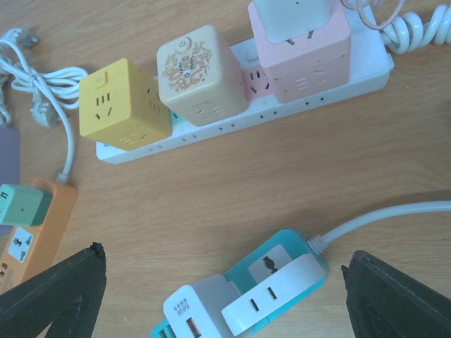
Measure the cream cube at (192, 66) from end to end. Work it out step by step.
Physical size ≈ 7.5 cm
Opposite edges: (179, 37), (217, 120)
Size in pixels = √((217 − 179)² + (120 − 37)²) = 91 px
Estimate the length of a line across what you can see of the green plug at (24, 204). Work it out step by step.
Physical size ≈ 4.4 cm
Opposite edges: (23, 226), (26, 186)
Size in pixels = √((26 − 23)² + (226 − 186)²) = 40 px
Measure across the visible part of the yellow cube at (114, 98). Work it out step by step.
Physical size ≈ 7.8 cm
Opposite edges: (101, 69), (136, 147)
Size in pixels = √((136 − 101)² + (147 − 69)²) = 85 px
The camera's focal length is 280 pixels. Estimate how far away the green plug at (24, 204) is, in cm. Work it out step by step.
Distance from the camera = focal length × physical size ÷ size in pixels = 280 × 4.4 ÷ 40 = 30.8 cm
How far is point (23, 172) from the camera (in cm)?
40.3
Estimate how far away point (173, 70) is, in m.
0.22
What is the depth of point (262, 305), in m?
0.15
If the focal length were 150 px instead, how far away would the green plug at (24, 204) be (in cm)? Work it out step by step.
Distance from the camera = focal length × physical size ÷ size in pixels = 150 × 4.4 ÷ 40 = 16.5 cm
